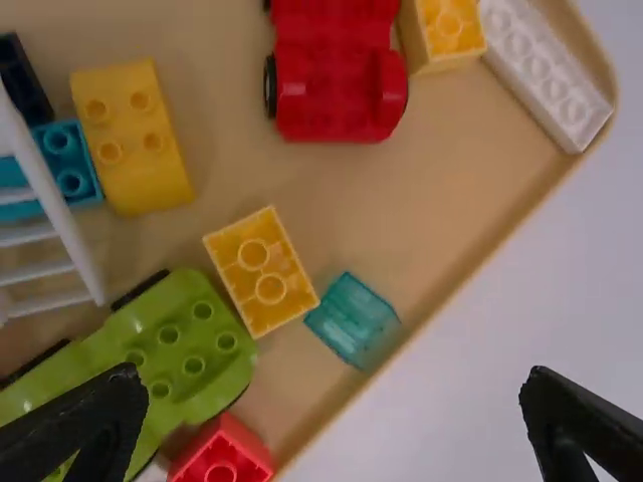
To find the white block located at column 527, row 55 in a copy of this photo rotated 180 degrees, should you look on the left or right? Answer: left
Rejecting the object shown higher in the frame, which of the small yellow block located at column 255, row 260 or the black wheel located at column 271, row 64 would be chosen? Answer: the small yellow block
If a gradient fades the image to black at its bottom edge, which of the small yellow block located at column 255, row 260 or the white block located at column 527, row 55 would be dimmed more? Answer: the small yellow block
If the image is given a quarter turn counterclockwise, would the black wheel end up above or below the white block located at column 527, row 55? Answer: below
